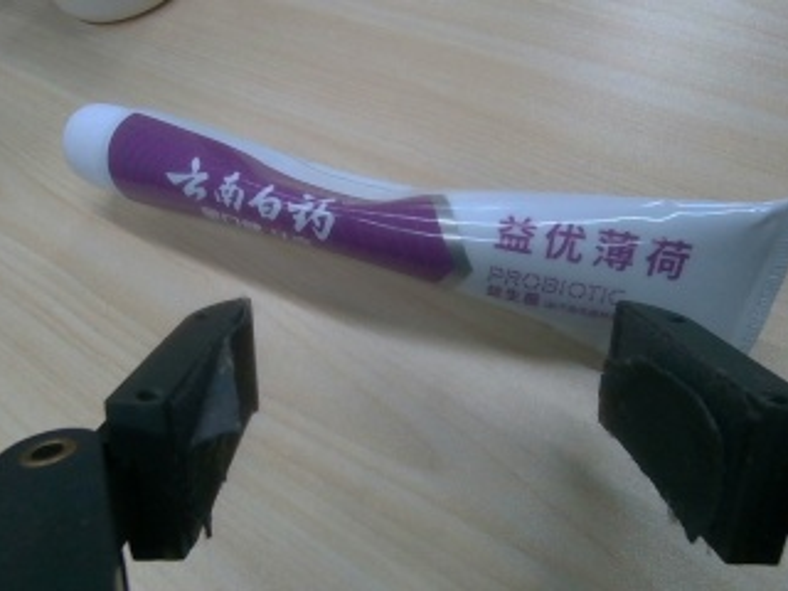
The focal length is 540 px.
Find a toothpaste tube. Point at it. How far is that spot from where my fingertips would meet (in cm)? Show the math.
Where the fingertips would meet: at (423, 326), depth ≈ 11.2 cm
Toothpaste tube: at (552, 254), depth ≈ 11.5 cm
Forward = object depth - fingertip depth = 11.5 - 11.2 = 0.3 cm
Right of the fingertips ≈ 2.8 cm
Down from the fingertips ≈ -1.5 cm
Total distance = sqrt(forward^2 + right^2 + down^2) = sqrt(0.3^2 + 2.8^2 + (-1.5)^2) = 3.2 cm
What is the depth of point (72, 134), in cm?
16.3
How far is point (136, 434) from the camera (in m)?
0.067
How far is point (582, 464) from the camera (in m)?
0.123
